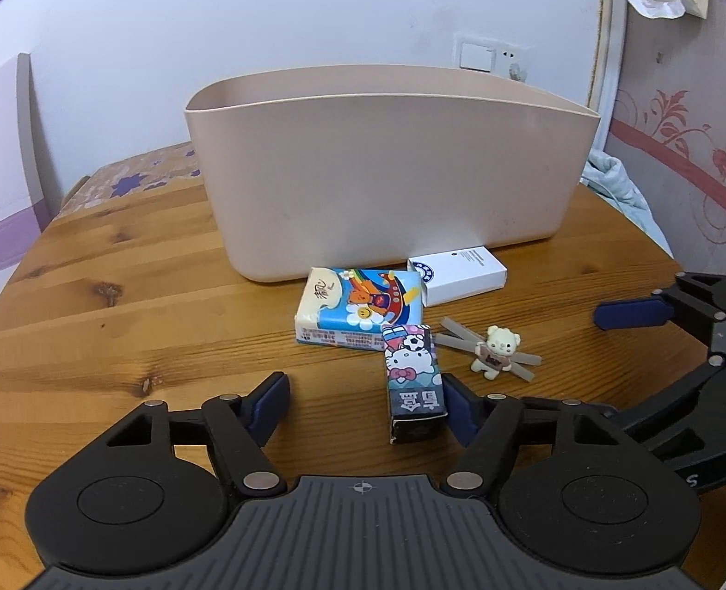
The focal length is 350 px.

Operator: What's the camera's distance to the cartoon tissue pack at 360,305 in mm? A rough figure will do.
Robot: 175
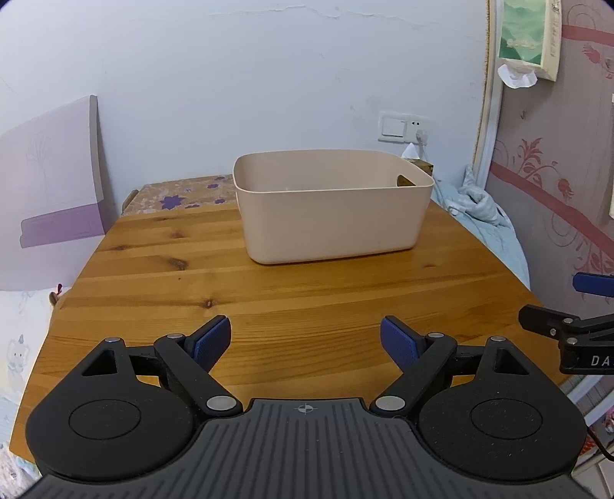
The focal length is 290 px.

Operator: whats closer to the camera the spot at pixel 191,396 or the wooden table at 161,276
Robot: spot at pixel 191,396
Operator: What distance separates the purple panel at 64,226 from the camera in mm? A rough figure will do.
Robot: 586
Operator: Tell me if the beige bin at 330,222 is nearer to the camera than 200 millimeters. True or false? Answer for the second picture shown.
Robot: False.
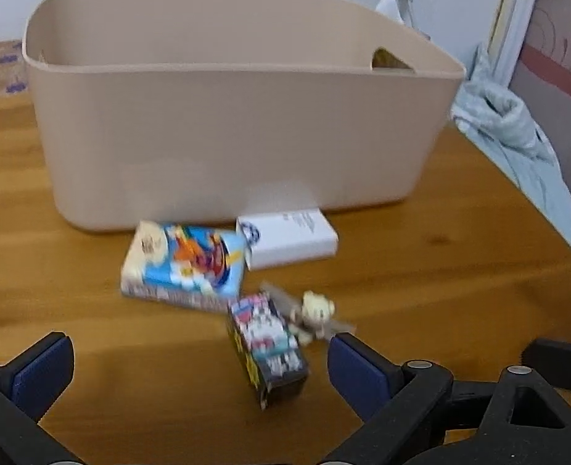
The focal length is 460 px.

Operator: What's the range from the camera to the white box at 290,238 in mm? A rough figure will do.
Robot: 287
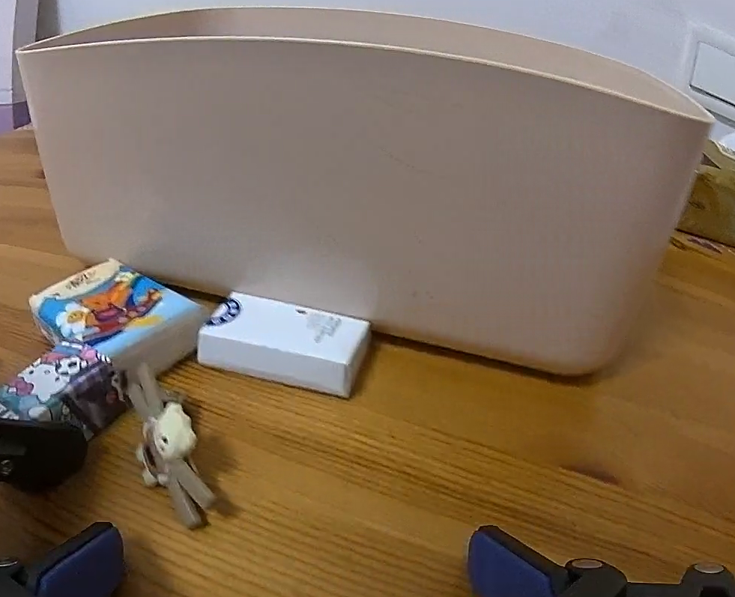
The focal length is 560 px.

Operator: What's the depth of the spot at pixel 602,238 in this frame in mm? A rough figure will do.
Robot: 174
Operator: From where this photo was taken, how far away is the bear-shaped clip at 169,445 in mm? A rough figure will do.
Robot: 149
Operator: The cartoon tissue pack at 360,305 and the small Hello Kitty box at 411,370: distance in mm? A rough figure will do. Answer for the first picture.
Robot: 49
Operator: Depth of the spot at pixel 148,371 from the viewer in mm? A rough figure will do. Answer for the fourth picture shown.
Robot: 176
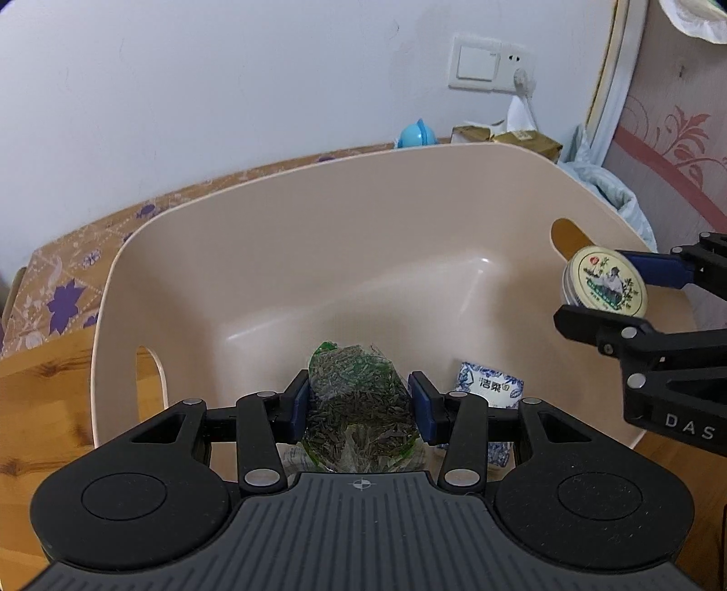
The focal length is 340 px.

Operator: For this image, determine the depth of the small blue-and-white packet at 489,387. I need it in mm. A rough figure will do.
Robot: 196
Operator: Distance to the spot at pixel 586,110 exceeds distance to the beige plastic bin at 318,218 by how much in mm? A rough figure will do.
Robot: 308
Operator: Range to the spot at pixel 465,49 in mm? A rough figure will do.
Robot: 371
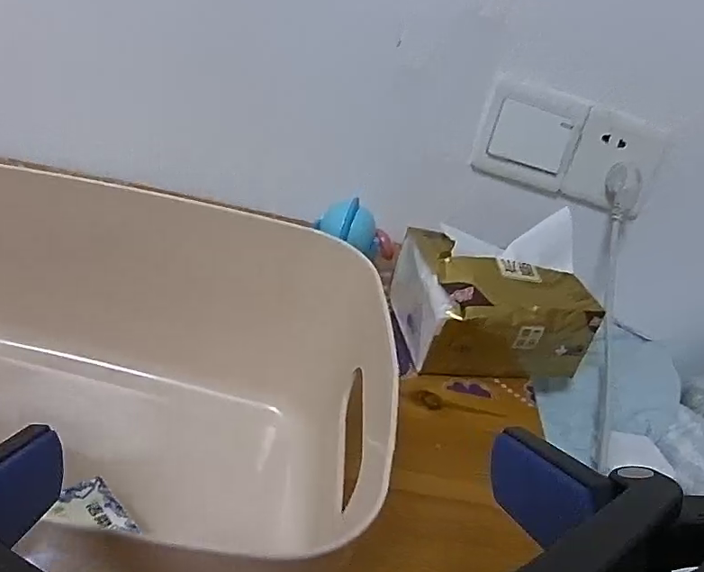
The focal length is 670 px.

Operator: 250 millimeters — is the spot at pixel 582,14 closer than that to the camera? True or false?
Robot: False.
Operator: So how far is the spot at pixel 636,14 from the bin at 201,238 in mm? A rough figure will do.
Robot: 414
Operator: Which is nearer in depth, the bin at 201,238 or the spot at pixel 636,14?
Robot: bin at 201,238
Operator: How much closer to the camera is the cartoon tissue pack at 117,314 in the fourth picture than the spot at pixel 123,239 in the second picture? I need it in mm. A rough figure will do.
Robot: 268
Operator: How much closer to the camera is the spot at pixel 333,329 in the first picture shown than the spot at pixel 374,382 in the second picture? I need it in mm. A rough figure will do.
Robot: 84
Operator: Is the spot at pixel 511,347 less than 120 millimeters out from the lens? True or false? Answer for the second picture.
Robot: True.
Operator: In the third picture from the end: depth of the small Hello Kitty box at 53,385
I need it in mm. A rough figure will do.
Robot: 160
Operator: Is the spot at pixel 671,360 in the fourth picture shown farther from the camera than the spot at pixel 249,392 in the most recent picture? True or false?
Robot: False.
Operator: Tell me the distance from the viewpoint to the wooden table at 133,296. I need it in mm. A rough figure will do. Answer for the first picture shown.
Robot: 212
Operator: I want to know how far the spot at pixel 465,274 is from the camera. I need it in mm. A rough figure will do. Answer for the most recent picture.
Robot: 452
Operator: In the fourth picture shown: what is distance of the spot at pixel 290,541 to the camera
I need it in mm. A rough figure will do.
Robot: 147
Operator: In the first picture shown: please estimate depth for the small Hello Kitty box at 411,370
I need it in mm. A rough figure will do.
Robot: 138
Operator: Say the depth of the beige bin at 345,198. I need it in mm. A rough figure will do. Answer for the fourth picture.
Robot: 189
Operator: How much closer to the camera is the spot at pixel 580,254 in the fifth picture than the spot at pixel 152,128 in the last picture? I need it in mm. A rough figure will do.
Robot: 416
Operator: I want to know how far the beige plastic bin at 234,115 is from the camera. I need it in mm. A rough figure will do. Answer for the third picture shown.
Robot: 233
